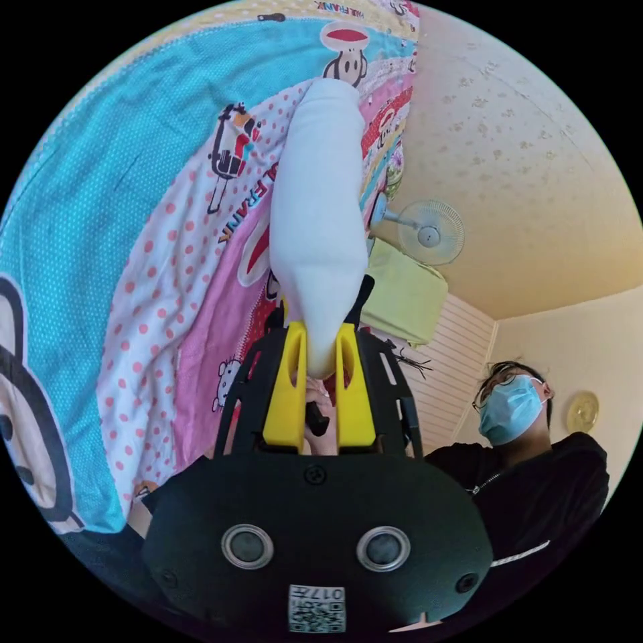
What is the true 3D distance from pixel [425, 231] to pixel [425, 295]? 134.2 centimetres
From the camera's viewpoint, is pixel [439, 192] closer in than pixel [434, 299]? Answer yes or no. yes
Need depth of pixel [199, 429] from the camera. 21.9 centimetres
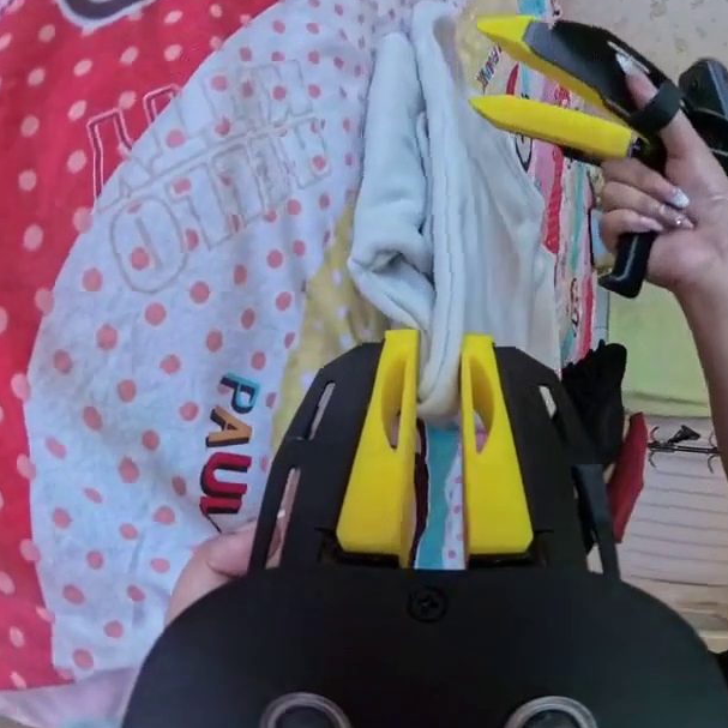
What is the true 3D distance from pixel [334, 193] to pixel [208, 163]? 8.1 centimetres
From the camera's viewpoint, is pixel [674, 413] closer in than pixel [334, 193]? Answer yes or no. no
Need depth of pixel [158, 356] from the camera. 13.6 centimetres
